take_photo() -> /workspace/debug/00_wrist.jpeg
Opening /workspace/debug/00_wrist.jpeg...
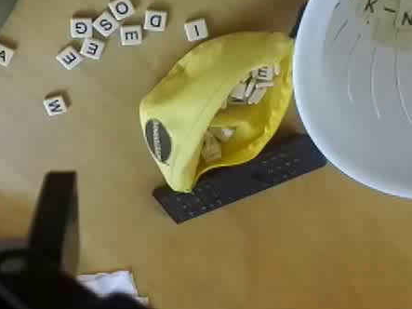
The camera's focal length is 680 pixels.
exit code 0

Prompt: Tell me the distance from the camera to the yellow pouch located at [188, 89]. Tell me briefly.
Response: About 23.9 inches from the camera.

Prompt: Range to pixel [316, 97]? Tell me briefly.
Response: I'd estimate 19.5 inches.

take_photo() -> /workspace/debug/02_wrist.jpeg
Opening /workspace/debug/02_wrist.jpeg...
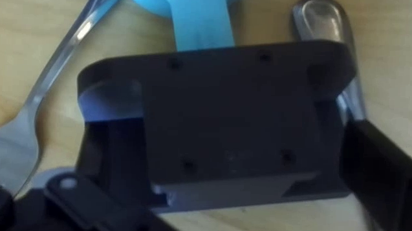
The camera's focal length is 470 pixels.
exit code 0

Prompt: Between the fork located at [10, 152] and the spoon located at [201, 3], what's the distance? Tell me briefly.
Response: Approximately 4.0 inches.

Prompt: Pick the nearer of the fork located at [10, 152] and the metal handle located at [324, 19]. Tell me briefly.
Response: The fork, it seems.

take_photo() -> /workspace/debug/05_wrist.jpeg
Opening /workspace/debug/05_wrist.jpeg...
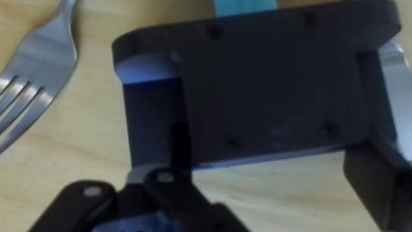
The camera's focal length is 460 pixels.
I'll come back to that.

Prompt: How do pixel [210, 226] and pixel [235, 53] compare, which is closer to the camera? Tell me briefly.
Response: Pixel [210, 226] is nearer.

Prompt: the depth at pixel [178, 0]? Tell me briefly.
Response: Roughly 7.9 inches from the viewpoint.

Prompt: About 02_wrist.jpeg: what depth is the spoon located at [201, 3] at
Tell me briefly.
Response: 7.9 inches or so.

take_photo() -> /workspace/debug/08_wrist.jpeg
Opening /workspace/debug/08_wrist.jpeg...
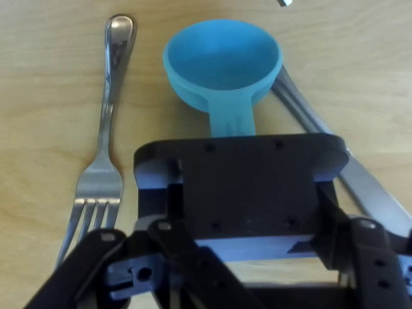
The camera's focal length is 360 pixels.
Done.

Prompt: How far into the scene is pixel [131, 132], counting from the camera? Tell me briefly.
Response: Estimated at 9.0 inches.

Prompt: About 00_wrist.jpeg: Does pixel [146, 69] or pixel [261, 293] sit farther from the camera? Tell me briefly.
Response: That would be pixel [261, 293].

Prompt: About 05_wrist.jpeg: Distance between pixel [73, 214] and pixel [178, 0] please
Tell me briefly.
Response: Just about 4.8 inches.

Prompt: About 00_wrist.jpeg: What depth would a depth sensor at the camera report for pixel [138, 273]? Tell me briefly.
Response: Close to 31.7 inches.

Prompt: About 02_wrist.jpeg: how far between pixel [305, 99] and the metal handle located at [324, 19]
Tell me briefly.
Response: Just about 3.6 inches.

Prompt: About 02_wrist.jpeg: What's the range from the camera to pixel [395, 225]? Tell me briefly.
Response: It's 5.6 inches away.

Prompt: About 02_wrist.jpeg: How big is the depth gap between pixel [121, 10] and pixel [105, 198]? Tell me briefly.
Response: The gap is 4.8 inches.

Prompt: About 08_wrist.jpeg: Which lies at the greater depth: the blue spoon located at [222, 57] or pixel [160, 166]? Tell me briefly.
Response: The blue spoon located at [222, 57], by depth.

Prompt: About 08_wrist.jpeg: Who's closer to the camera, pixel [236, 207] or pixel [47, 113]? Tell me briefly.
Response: Looks like pixel [236, 207].

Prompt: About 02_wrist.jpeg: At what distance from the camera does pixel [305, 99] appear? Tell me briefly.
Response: The camera is 5.8 inches from pixel [305, 99].

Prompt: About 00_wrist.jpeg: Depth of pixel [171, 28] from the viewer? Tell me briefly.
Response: 24.4 inches or so.

